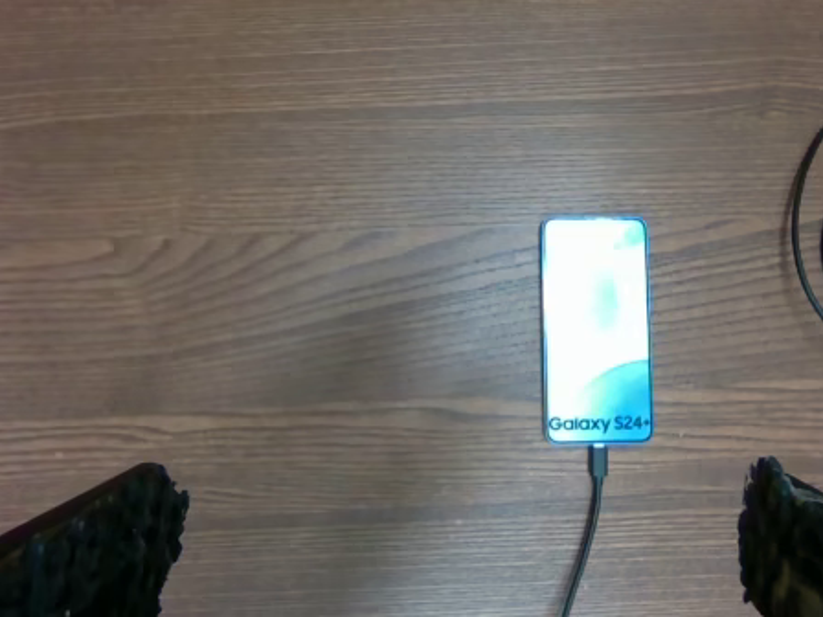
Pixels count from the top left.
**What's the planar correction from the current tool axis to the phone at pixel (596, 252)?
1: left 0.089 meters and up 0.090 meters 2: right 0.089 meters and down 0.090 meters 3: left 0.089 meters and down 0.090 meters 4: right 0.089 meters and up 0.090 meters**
2

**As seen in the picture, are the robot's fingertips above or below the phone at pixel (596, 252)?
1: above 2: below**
2

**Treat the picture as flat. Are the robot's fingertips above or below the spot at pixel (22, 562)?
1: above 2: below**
1

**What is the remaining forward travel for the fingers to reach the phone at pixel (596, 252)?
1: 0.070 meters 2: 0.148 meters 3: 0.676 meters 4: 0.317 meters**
4

